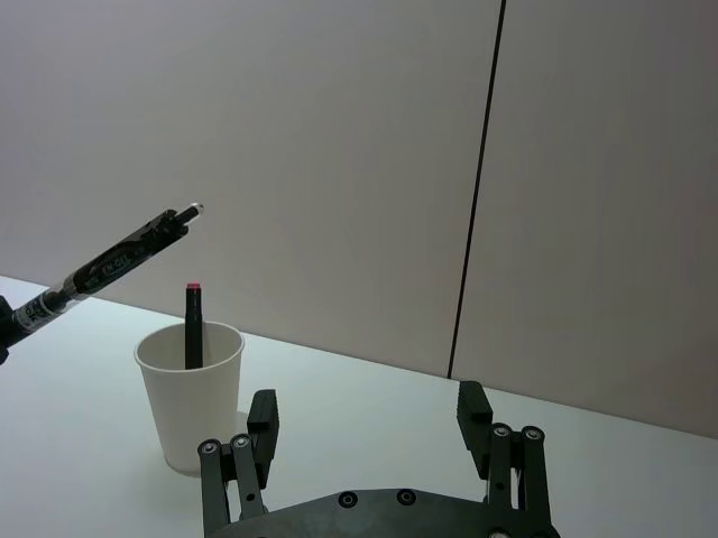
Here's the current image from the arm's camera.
Between the pen holder at (194, 392) and the point at (192, 79), the lens is nearest to the pen holder at (194, 392).
Looking through the camera, the point at (557, 340) is about 19.2 inches away.
Between the point at (530, 50) and the point at (307, 398), the one closer to the camera is the point at (530, 50).
